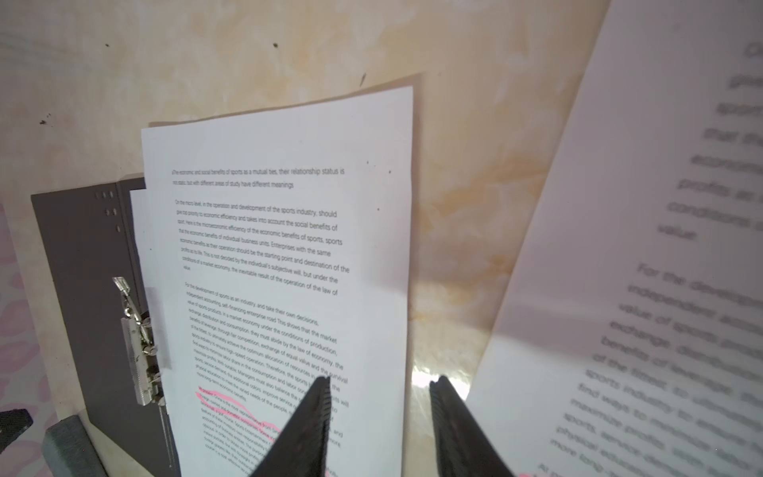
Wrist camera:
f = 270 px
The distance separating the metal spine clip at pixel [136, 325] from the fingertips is 9in.
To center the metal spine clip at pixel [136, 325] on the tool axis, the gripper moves 8in to the left and 3in down.
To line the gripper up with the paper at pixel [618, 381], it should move 3in to the right and 0in up.
